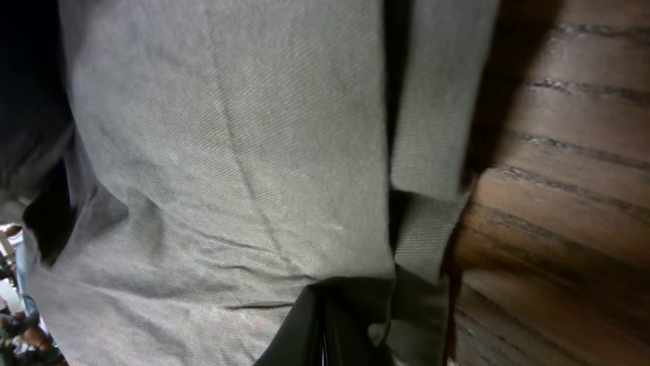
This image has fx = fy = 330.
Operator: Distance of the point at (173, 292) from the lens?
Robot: approx. 5.1 in
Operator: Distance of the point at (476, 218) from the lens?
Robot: approx. 2.6 in
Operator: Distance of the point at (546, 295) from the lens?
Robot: approx. 2.4 in
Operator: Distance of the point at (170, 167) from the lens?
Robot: approx. 4.0 in
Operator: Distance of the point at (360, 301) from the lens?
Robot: approx. 3.6 in
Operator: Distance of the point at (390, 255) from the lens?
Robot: approx. 3.1 in
